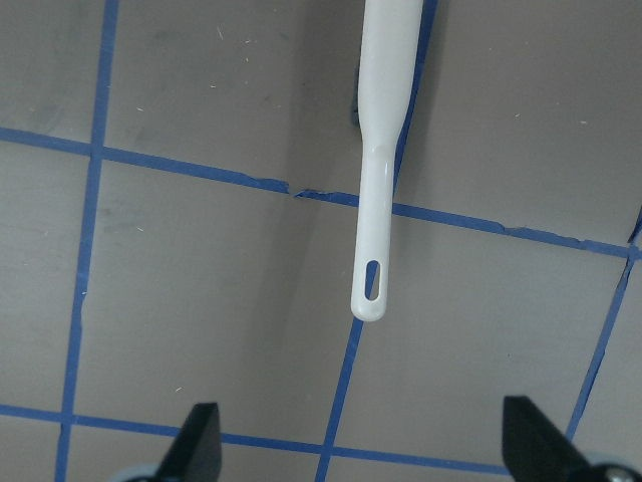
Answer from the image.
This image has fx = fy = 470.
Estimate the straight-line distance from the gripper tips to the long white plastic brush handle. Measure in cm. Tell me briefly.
25.7 cm in a straight line.
